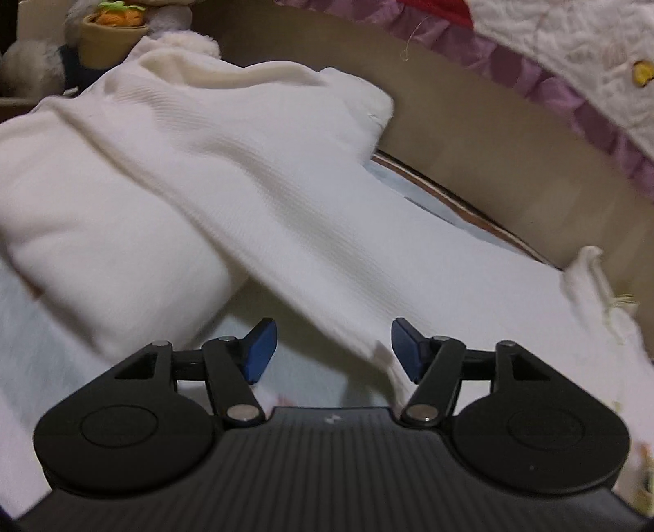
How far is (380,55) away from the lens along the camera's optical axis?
328mm

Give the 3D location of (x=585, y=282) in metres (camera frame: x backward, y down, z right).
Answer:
(-0.328, 0.042, 0.371)

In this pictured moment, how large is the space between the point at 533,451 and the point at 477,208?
39.9 cm

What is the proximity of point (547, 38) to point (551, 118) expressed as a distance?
10.3cm

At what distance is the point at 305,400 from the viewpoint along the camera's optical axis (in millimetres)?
176

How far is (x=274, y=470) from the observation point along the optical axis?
0.04 meters

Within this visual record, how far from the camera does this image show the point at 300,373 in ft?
0.61

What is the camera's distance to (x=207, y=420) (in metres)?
0.06

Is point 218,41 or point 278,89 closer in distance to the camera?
point 278,89

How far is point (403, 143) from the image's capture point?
0.39 meters

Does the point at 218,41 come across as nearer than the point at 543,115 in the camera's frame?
No

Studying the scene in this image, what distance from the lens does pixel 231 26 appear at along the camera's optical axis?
376 millimetres

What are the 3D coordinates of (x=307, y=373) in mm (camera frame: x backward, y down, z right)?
(-189, 77, -16)

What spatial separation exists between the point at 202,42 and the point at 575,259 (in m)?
0.59

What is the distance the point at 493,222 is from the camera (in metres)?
0.39

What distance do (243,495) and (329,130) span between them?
11.71 inches

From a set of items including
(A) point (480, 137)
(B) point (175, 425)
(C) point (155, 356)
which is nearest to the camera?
(B) point (175, 425)

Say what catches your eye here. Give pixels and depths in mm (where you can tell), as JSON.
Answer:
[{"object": "pot", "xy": [114, 29]}, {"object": "collar", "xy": [592, 278], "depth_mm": 331}]
